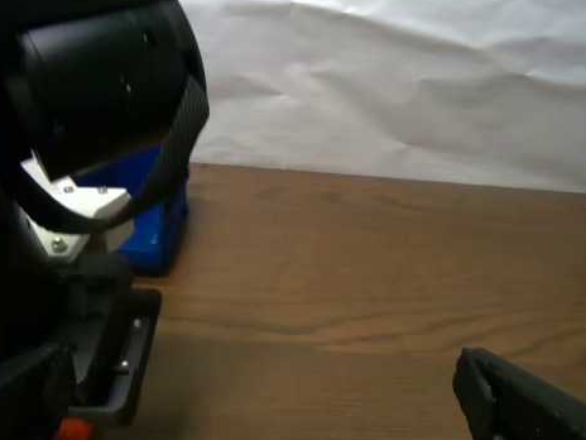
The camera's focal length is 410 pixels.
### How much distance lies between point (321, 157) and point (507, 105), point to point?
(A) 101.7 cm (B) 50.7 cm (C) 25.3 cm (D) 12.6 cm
C

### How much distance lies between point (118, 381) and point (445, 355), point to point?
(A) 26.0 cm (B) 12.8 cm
A

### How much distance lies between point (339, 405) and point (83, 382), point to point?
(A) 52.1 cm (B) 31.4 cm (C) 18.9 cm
C

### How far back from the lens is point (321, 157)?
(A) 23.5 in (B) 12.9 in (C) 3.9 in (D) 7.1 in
A

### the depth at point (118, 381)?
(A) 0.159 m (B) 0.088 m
A

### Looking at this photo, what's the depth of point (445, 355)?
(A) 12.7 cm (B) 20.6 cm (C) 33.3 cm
C

